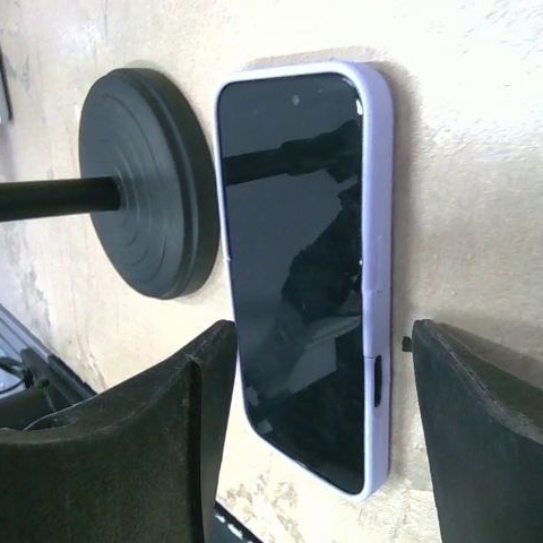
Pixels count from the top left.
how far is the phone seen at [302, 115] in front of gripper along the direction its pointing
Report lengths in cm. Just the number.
5.0
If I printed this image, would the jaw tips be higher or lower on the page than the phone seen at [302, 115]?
lower
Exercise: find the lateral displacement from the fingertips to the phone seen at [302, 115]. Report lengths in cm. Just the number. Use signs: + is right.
-0.7
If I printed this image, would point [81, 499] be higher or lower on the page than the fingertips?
lower
